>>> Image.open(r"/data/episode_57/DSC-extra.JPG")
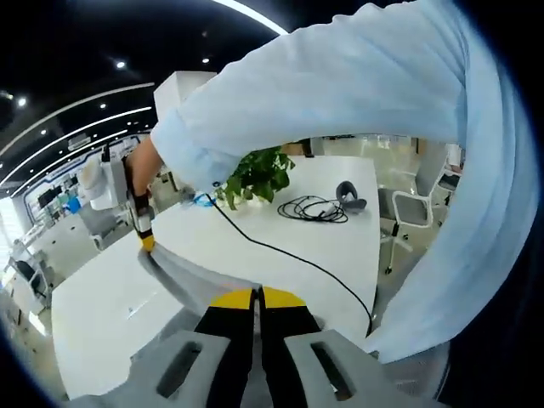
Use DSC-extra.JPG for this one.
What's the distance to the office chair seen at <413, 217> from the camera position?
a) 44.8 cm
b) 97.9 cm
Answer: b) 97.9 cm
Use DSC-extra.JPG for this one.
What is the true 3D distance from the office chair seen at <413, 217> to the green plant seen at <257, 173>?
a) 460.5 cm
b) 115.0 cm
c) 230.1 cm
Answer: b) 115.0 cm
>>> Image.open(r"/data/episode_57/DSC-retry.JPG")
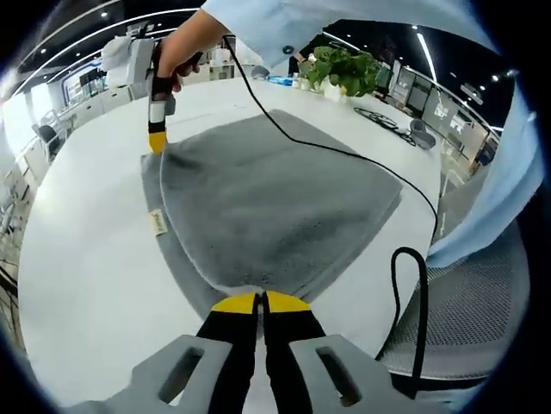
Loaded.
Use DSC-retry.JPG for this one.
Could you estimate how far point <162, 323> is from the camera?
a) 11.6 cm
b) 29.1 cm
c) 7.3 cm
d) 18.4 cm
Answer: a) 11.6 cm
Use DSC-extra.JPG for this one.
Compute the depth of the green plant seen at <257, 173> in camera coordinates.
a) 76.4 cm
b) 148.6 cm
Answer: a) 76.4 cm
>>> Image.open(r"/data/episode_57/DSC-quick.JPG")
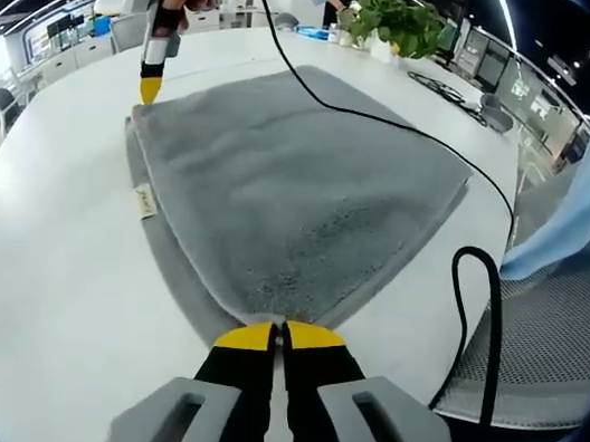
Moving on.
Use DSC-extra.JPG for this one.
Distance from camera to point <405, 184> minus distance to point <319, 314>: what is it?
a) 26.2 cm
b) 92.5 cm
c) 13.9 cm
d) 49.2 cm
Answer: b) 92.5 cm
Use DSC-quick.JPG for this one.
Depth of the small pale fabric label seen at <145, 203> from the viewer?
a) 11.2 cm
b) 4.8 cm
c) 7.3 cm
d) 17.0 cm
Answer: d) 17.0 cm
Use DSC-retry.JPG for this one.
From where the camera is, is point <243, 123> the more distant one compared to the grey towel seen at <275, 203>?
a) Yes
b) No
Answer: a) Yes
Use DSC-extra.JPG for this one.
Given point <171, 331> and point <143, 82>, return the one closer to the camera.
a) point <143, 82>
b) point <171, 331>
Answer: b) point <171, 331>
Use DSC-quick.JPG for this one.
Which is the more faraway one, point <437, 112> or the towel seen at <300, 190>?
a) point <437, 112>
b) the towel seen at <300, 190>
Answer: a) point <437, 112>
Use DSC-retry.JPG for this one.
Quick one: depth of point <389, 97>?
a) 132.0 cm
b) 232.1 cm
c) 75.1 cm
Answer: b) 232.1 cm
